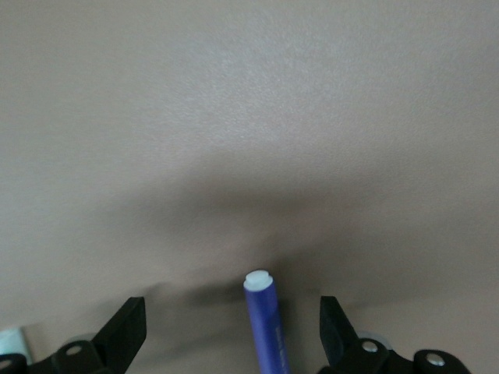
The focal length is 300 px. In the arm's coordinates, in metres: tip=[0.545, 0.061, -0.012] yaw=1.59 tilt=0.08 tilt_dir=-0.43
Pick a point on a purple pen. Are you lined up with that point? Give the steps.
Purple pen: at (265, 328)
Spot straight below the gripper: (232, 304)
Gap right in the picture ≈ 0.018 m
Gap up in the picture ≈ -0.004 m
Picture right, in the arm's axes = (cos(yaw), sin(yaw)) = (cos(1.59), sin(1.59)) = (-0.019, 1.000)
Picture up, in the arm's axes = (-sin(yaw), cos(yaw)) = (-1.000, -0.019)
Move = gap right × picture right + gap up × picture up = 0.018 × (-0.019, 1.000) + (-0.004) × (-1.000, -0.019) = (0.004, 0.018) m
New position = tip + move = (0.545, 0.061) + (0.004, 0.018) = (0.549, 0.079) m
Distance to move = √(0.004² + 0.018²) = 0.018 m
Lined up (within 0.02 m)? 0.018 < 0.02, so yes
